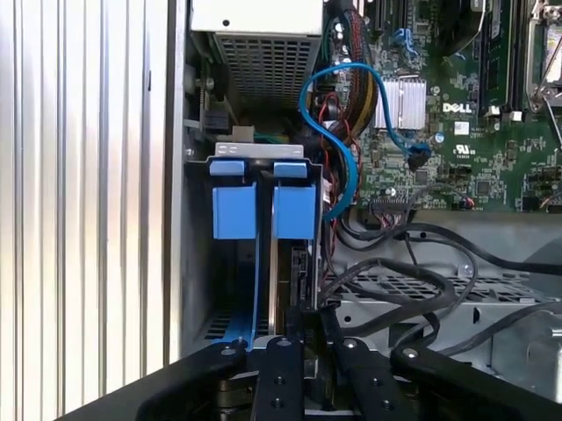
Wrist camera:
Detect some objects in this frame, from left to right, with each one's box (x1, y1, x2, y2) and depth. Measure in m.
- silver heat sink: [191, 0, 324, 108], 0.178 m
- black cable: [319, 258, 456, 336], 0.235 m
- black cable: [329, 148, 348, 197], 0.248 m
- black cable: [338, 210, 385, 241], 0.312 m
- black cable: [338, 227, 399, 252], 0.309 m
- black cable: [345, 283, 441, 346], 0.233 m
- green motherboard: [357, 0, 562, 213], 0.311 m
- silver heat sink: [375, 78, 427, 130], 0.301 m
- black cable: [394, 239, 479, 346], 0.231 m
- black cable: [405, 182, 473, 214], 0.311 m
- black cable: [438, 302, 562, 356], 0.227 m

